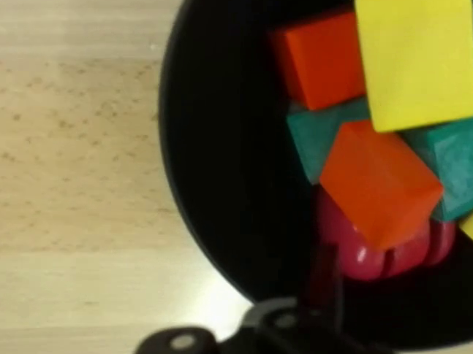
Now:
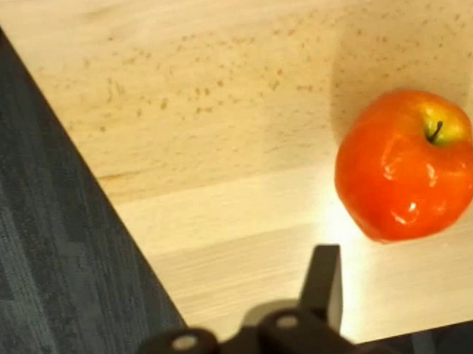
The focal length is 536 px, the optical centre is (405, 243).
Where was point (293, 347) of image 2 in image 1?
on the gripper
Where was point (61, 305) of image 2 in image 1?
out of view
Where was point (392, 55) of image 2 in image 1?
out of view
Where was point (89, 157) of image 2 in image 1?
out of view
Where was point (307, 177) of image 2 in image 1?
out of view
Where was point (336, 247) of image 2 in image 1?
moved
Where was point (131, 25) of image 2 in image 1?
out of view
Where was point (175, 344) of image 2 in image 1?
on the gripper
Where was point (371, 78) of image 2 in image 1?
out of view
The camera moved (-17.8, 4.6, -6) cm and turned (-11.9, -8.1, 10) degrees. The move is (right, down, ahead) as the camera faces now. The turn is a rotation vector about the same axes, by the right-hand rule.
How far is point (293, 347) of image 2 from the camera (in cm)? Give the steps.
Same point in image 1: it moves with the camera, so can't triangulate
Depth ≈ 10.4 cm
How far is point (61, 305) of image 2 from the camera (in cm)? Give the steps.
Same point in image 1: out of view, so can't triangulate
Depth ≈ 146.6 cm
